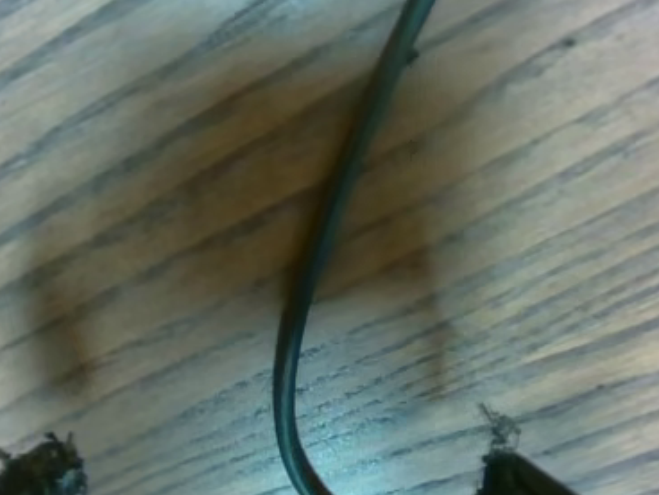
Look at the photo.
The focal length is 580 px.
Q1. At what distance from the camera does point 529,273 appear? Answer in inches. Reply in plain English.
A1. The camera sees point 529,273 at a depth of 4.2 inches.

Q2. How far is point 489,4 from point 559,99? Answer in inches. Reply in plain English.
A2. Straight-line distance, point 489,4 to point 559,99: 0.8 inches.

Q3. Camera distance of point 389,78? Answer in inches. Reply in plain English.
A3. The camera depth at point 389,78 is 3.8 inches.

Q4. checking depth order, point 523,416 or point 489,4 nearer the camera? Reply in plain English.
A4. Of point 523,416 and point 489,4, the one in front from the camera's view is point 489,4.

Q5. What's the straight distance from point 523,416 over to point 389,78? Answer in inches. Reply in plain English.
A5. Between point 523,416 and point 389,78, the distance is 2.7 inches.

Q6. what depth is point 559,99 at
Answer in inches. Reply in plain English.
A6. The distance between the camera and point 559,99 comes out to 3.9 inches.

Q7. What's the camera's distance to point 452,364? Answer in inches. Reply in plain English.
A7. The range from the camera to point 452,364 is 4.3 inches.

